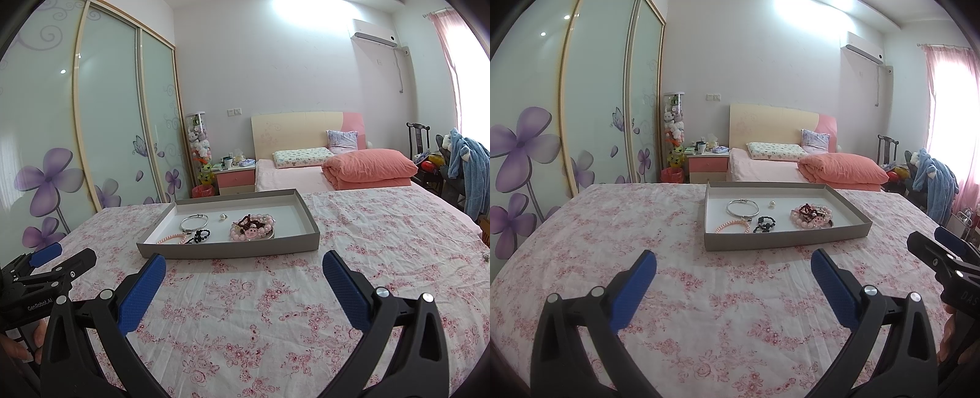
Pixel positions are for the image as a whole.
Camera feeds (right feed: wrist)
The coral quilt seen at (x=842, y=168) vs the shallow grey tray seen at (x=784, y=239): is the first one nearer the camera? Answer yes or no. No
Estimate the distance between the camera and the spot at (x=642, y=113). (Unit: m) About 1.58 m
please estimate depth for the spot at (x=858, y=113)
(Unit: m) About 2.19 m
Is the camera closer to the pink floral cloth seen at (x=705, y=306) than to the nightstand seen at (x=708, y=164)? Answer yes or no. Yes
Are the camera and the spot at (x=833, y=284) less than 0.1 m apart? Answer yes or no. Yes
